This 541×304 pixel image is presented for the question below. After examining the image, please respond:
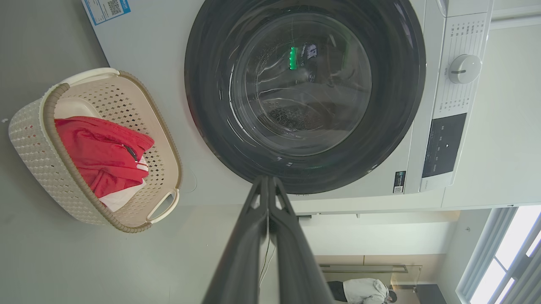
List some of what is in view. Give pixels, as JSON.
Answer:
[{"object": "basket", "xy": [29, 139]}, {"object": "door", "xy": [393, 106]}]

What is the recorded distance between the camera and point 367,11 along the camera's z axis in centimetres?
33.8
